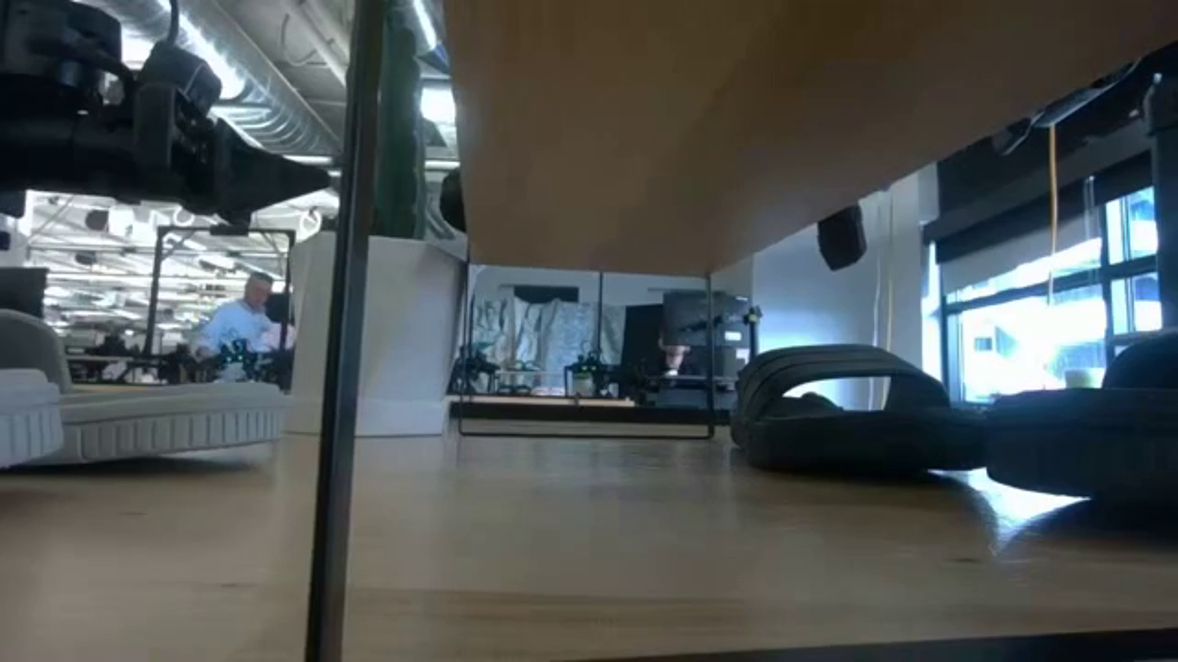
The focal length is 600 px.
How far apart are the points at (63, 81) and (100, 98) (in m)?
0.03
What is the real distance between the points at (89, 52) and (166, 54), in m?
0.06
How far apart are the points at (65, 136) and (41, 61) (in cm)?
5.4
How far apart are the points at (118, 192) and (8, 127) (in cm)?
6.8
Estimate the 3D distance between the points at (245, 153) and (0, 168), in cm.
14.9
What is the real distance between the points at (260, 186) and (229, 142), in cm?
3.6
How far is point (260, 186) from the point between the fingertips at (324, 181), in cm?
4.6
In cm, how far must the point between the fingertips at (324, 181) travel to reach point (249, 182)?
5.3
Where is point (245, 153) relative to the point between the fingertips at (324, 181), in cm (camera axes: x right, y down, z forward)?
-4.5, -1.3, -3.1
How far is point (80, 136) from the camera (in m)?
0.41
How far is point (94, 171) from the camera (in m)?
0.41
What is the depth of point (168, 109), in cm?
36.4
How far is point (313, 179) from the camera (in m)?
0.47
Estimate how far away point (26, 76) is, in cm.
40.7
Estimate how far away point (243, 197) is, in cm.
44.2
